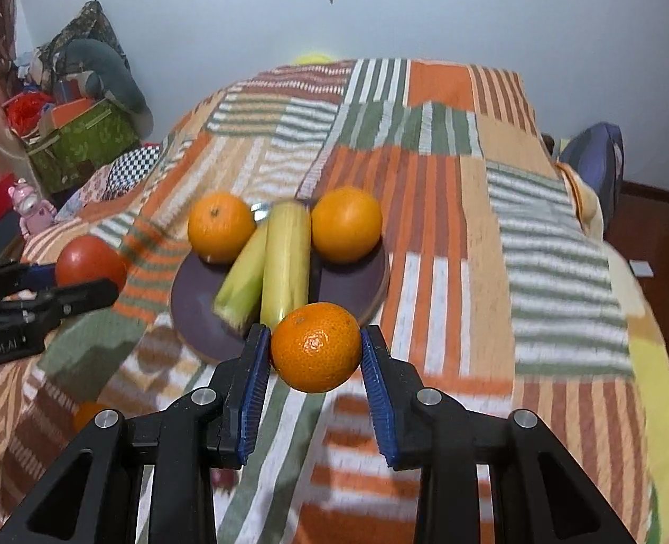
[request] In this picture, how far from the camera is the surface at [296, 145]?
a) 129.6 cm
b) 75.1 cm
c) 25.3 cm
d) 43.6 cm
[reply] d
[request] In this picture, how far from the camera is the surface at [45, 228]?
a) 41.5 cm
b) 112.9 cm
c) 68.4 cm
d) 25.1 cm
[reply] c
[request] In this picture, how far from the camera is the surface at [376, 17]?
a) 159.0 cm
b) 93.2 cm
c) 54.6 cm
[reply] b
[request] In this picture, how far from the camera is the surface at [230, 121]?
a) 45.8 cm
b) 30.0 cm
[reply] a
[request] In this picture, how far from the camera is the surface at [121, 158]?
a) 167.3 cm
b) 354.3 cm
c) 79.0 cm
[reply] c
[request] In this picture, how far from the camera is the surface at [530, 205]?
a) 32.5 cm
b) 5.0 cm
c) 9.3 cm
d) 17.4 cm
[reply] a
